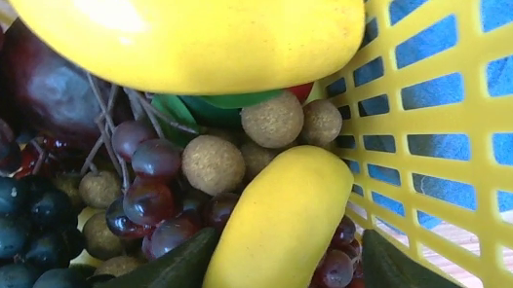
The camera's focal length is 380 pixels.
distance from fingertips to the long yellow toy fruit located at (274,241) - 2.8 centimeters.
